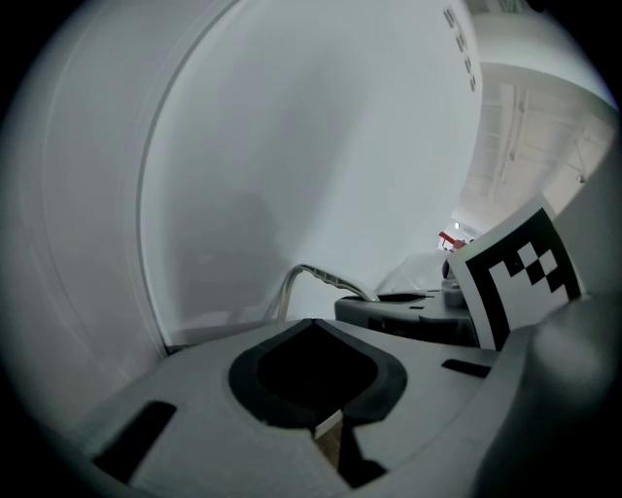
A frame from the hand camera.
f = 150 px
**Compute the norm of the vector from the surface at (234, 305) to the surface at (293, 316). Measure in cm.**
I'd say 15.0 centimeters.

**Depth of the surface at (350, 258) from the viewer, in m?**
It's 0.315 meters away.

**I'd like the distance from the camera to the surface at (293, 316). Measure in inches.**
The depth is 12.6 inches.

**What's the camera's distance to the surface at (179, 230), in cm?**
That's 12.5 centimeters.

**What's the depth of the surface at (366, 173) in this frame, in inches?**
Estimated at 8.6 inches.

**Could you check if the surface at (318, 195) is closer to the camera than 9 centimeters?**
no

